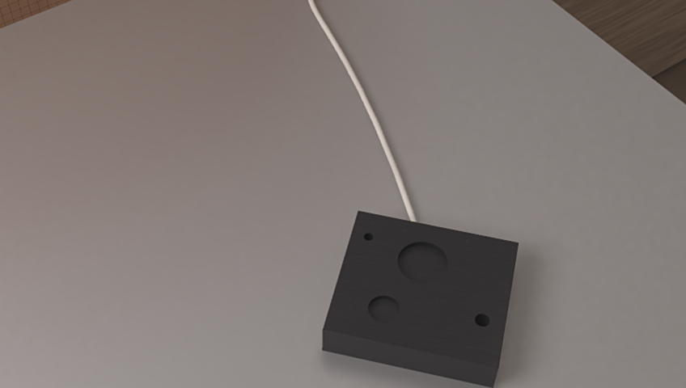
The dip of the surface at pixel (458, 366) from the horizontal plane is 90 degrees.
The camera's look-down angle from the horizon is 50 degrees.
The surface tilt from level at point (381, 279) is 0 degrees.
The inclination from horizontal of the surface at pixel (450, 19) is 0 degrees.
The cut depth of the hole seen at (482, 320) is 9 millimetres.
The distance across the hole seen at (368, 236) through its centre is 7 millimetres.
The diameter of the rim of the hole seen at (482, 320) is 10 millimetres.
